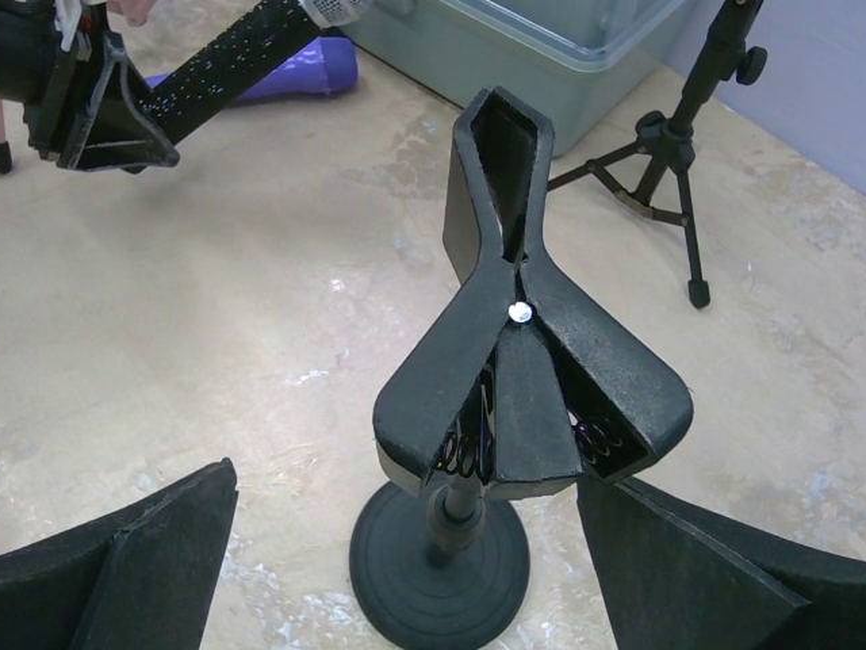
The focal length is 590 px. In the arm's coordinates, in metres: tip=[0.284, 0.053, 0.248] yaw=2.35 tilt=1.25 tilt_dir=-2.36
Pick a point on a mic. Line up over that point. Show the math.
Mic: at (238, 73)
Where the gripper would land: (405, 476)
Error right in the picture ≈ -0.116 m
Error up in the picture ≈ 0.314 m
Picture right, in the arm's axes = (cos(yaw), sin(yaw)) = (cos(2.35), sin(2.35)) = (-0.703, 0.711)
Picture up, in the arm's axes = (-sin(yaw), cos(yaw)) = (-0.711, -0.703)
Move = error right × picture right + error up × picture up = -0.116 × (-0.703, 0.711) + 0.314 × (-0.711, -0.703) = (-0.142, -0.303) m
Target = tip + move = (0.284, 0.053) + (-0.142, -0.303) = (0.142, -0.250) m
Length of the move = √((-0.142)² + (-0.303)²) = 0.335 m
Lined up before the move (within 0.02 m)? 0.335 ≥ 0.02, so no
